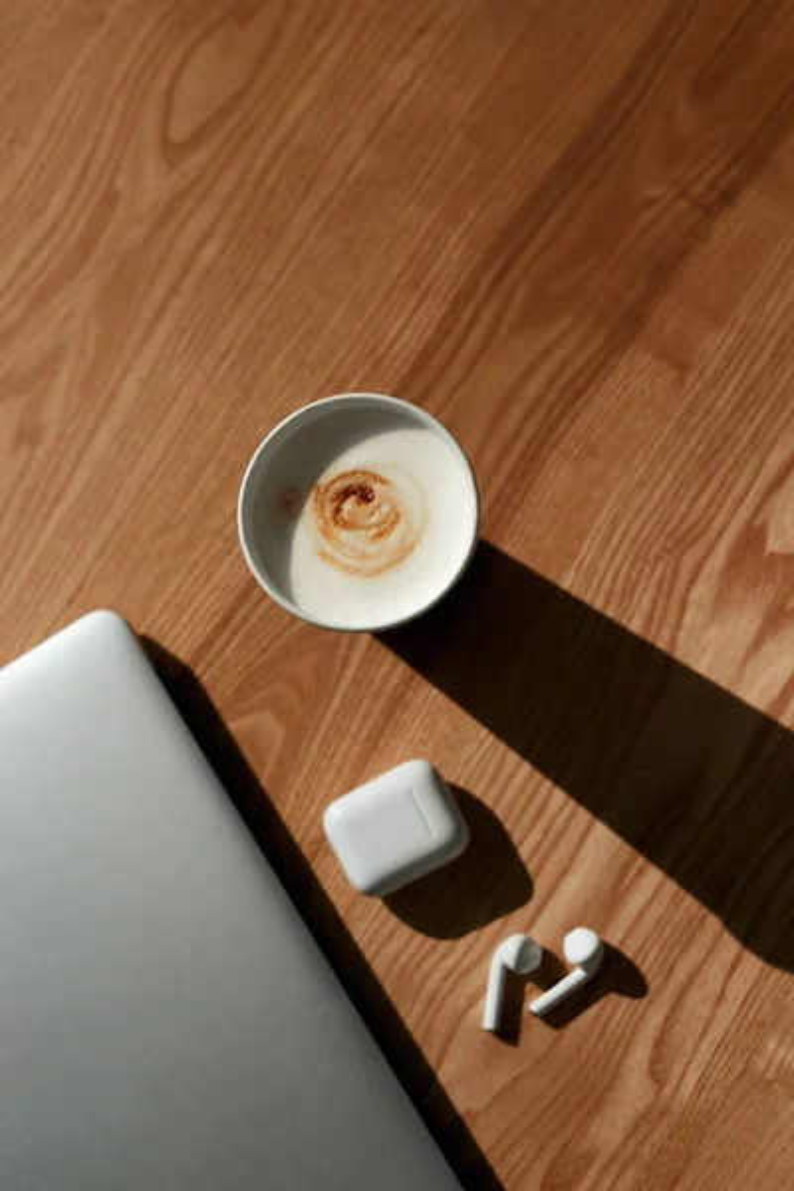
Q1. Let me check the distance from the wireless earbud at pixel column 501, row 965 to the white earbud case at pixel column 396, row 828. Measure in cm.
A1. 6.9 centimeters

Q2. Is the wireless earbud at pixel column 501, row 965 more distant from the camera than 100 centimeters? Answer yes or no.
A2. No

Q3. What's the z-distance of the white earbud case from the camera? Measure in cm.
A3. 71.9 centimeters

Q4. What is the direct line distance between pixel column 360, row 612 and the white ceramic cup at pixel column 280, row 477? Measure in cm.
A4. 6.0 centimeters

